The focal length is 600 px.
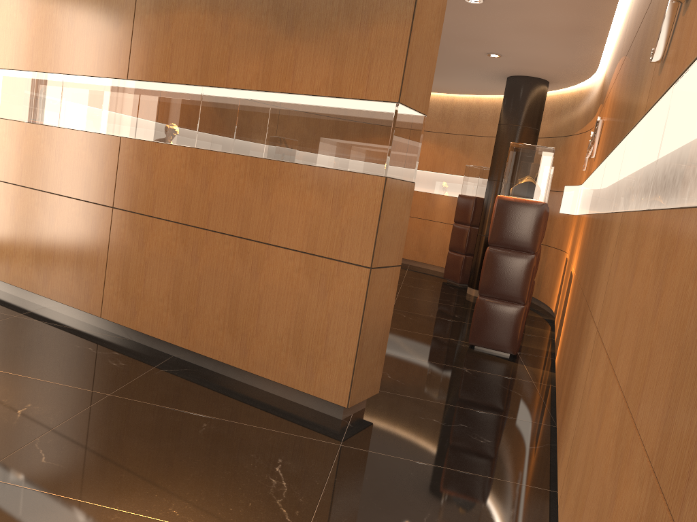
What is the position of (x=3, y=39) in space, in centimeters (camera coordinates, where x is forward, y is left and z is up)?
(497, 284, 183)

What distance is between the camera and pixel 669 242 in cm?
144

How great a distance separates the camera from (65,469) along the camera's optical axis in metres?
2.56

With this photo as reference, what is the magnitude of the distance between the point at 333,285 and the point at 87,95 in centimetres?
252

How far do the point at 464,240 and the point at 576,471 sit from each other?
308 inches

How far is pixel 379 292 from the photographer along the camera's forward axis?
3.54m

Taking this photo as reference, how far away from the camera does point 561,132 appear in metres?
9.25

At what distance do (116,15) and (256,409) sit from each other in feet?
9.71

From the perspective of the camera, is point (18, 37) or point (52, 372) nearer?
point (52, 372)

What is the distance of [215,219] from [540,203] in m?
3.10

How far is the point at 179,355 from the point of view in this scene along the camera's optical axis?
13.8ft

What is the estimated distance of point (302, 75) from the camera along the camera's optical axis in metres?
3.56

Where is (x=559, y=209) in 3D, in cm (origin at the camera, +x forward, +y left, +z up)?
(893, -312, 77)

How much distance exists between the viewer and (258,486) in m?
2.68

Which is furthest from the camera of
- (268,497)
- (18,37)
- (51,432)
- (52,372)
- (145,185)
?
(18,37)

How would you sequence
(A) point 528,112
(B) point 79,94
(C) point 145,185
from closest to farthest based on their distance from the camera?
(C) point 145,185 < (B) point 79,94 < (A) point 528,112

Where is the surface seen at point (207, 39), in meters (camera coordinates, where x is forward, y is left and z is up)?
(3.91, 0.91, 1.43)

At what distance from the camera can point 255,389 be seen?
12.6 feet

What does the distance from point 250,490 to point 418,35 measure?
2.48 meters

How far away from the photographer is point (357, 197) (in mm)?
3411

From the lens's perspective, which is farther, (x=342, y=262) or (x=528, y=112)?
(x=528, y=112)

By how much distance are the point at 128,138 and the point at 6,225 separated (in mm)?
1595
